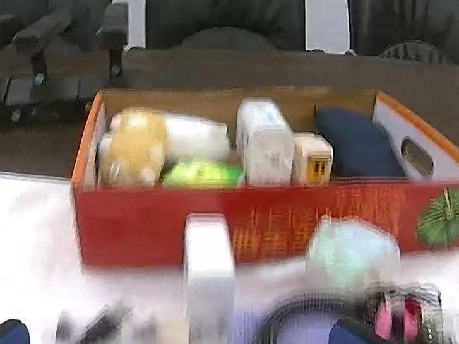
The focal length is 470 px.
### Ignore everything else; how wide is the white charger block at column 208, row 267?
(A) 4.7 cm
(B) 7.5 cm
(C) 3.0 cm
C

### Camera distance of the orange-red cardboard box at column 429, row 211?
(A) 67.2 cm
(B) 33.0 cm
B

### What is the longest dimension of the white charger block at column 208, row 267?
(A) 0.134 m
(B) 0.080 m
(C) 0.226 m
B

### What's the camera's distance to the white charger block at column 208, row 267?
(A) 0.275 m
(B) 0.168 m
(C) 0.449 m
A

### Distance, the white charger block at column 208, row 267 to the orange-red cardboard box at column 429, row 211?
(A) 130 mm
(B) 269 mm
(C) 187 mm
C

